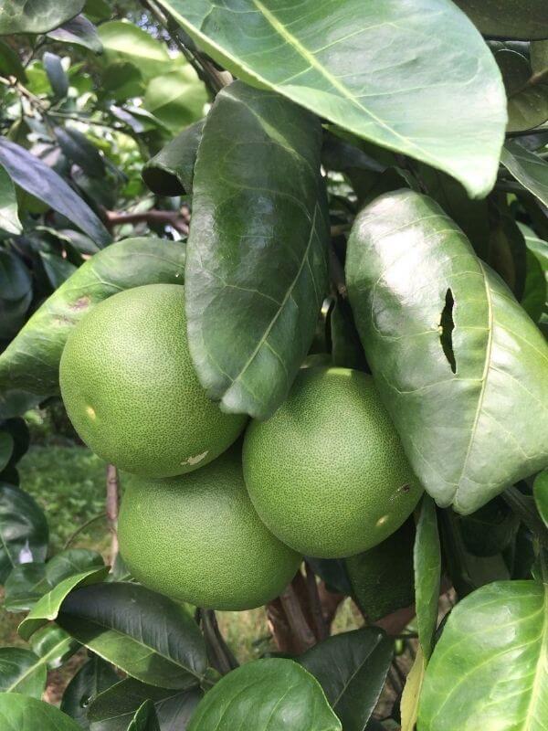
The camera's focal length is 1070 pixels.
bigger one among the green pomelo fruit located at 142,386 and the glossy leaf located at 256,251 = glossy leaf
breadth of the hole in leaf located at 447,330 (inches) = 0.3
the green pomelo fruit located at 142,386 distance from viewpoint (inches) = 22.5
